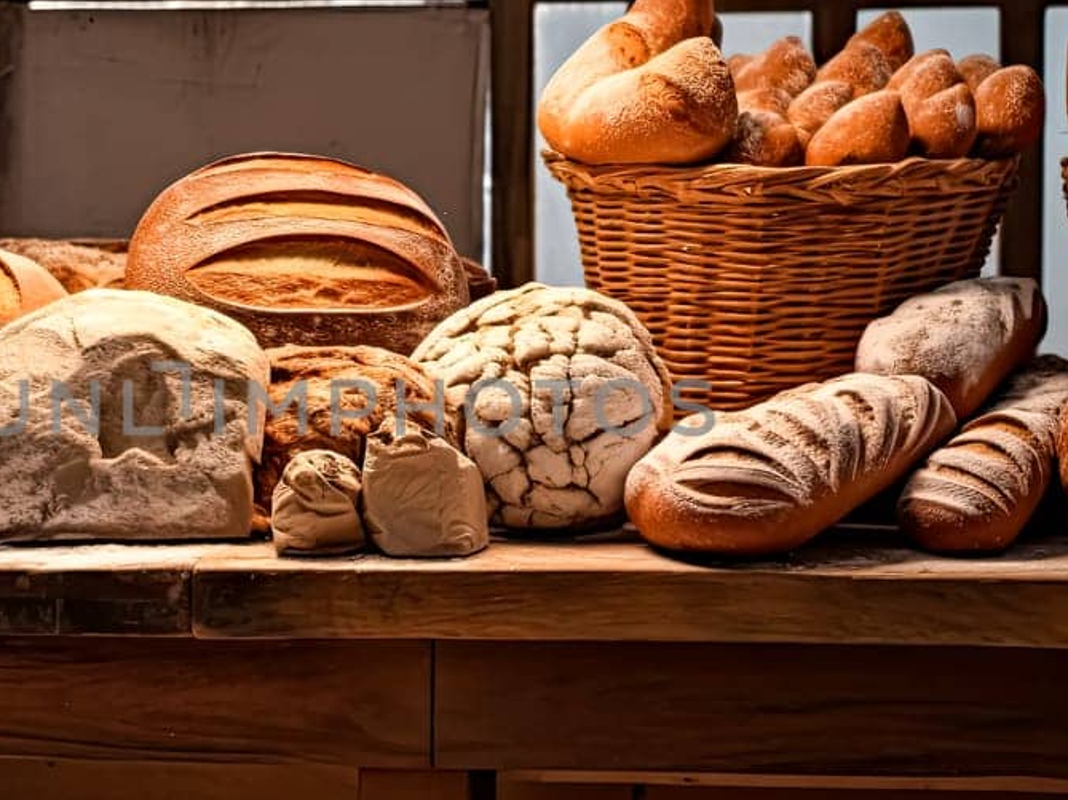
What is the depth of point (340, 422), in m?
2.018
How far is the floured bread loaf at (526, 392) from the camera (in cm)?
197.9
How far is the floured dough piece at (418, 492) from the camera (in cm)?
186.2
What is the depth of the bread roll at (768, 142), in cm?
223.8
